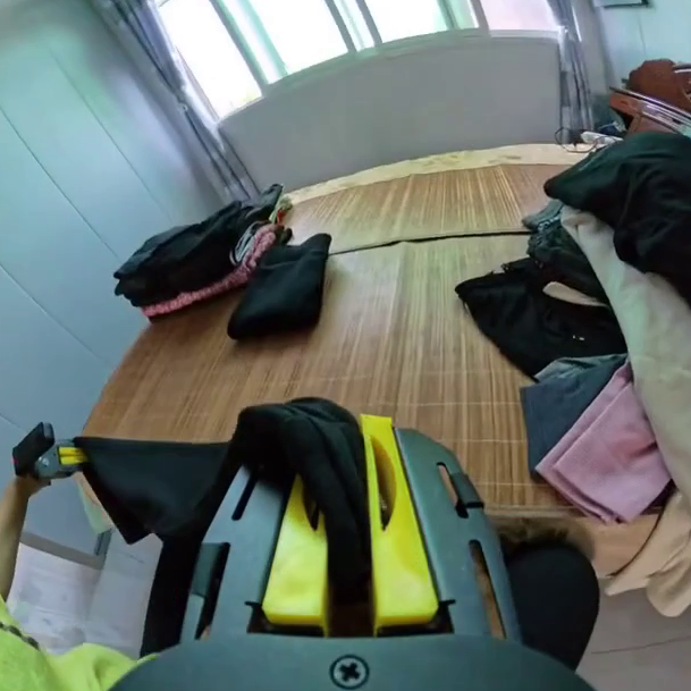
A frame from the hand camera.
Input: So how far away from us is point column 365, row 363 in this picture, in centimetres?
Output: 69.6 cm.
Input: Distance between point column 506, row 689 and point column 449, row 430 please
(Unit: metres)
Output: 0.521 m.
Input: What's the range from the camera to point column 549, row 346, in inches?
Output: 21.4 in.
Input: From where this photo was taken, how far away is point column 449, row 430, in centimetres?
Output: 51.5 cm.
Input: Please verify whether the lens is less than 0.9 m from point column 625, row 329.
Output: Yes.
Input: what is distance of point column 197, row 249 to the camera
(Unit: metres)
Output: 1.077 m.
